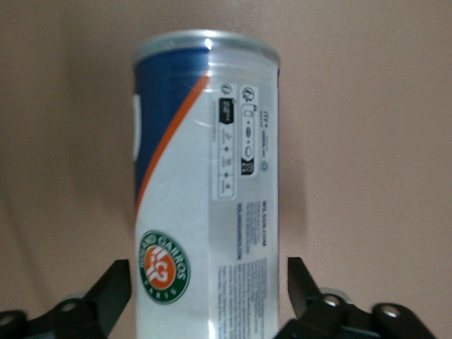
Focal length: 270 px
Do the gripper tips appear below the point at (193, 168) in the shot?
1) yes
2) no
1
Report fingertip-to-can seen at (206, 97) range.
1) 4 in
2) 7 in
1
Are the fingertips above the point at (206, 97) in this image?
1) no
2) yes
1
